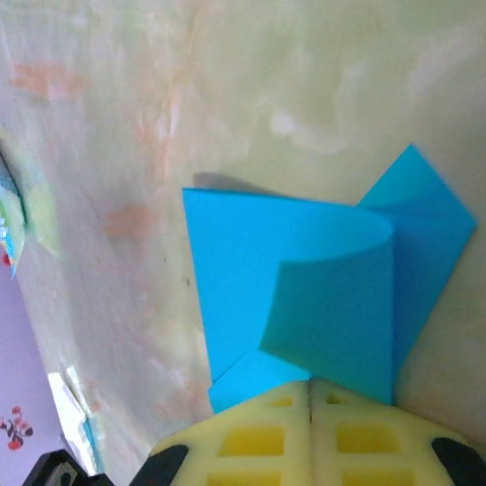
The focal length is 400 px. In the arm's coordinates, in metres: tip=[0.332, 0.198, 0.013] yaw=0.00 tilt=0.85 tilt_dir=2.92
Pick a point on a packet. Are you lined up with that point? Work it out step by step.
Packet: pixel (1, 213)
Spot straight below the gripper: (319, 392)
Gap right in the image ≈ -0.373 m
Gap up in the image ≈ 0.002 m
Image right, in the arm's axes = (cos(yaw), sin(yaw)) = (cos(0.00), sin(0.00)) = (1.000, 0.000)
Image up, in the arm's axes = (-sin(yaw), cos(yaw)) = (0.000, 1.000)
Move = gap right × image right + gap up × image up = -0.373 × (1.000, 0.000) + 0.002 × (0.000, 1.000) = (-0.373, 0.002) m
New position = tip + move = (0.332, 0.198) + (-0.373, 0.002) = (-0.041, 0.200) m
Length of the move = √((-0.373)² + 0.002²) = 0.373 m
Lined up (within 0.02 m)? 0.373 ≥ 0.02, so no
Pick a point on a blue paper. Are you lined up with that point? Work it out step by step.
Blue paper: pixel (310, 285)
Spot straight below the gripper: (319, 392)
Gap right in the image ≈ 0.001 m
Gap up in the image ≈ 0.029 m
Image right, in the arm's axes = (cos(yaw), sin(yaw)) = (cos(0.00), sin(0.00)) = (1.000, 0.000)
Image up, in the arm's axes = (-sin(yaw), cos(yaw)) = (0.000, 1.000)
Move = gap right × image right + gap up × image up = 0.001 × (1.000, 0.000) + 0.029 × (0.000, 1.000) = (0.001, 0.029) m
New position = tip + move = (0.332, 0.198) + (0.001, 0.029) = (0.333, 0.227) m
Length of the move = √(0.001² + 0.029²) = 0.029 m
Lined up (within 0.02 m)? 0.029 ≥ 0.02, so no
